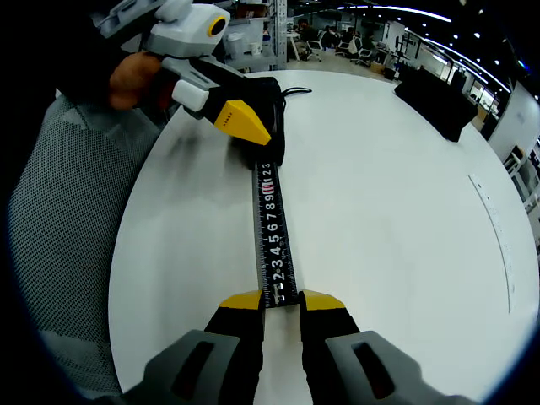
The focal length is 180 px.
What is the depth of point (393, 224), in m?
0.153
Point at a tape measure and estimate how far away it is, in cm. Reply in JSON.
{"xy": [274, 261], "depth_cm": 12.4}
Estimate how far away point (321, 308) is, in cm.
8.3
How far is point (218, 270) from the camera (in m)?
0.136
